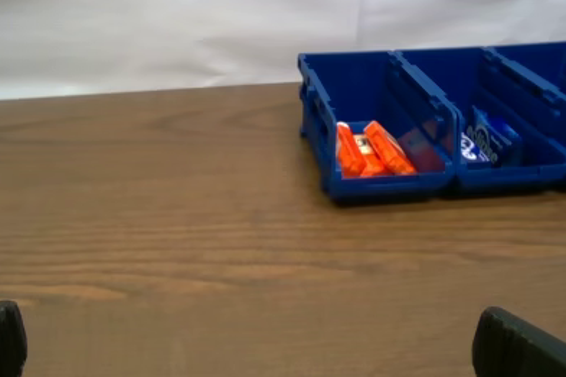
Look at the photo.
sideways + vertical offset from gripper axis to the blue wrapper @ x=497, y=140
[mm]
208 mm right, 92 mm down

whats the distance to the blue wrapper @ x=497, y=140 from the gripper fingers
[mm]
393 mm

